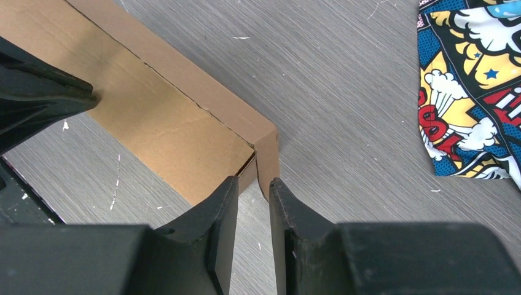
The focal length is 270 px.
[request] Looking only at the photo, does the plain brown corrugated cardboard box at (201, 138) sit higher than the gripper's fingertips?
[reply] yes
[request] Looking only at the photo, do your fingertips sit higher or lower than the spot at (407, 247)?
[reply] higher
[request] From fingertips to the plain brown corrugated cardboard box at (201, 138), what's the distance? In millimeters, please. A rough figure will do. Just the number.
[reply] 66
